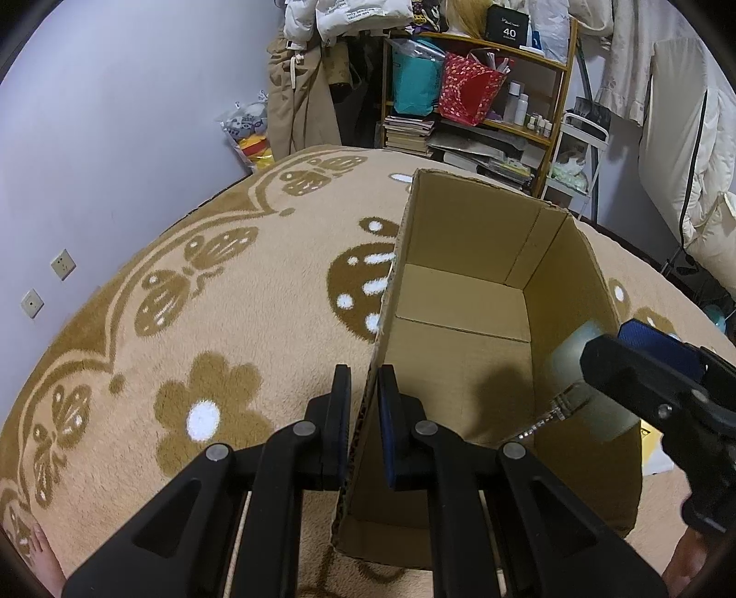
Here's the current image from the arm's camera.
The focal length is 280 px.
The surface at (346,197) and the surface at (322,316): which one is nearer to the camera? Looks like the surface at (322,316).
Work out how far the surface at (425,462) is from the camera's viewpoint. Use m. I'd estimate 0.068 m.
Measure the surface at (425,462) to the surface at (418,416), straight line. Use m. About 0.020 m, straight-line.
What's the depth to the surface at (418,416), in m? The depth is 0.087 m.
Find the depth of the surface at (274,280). Use m. 0.278 m, roughly.
Work out how far the surface at (534,169) is from the camera's viewpoint. Use m. It's about 0.900 m away.
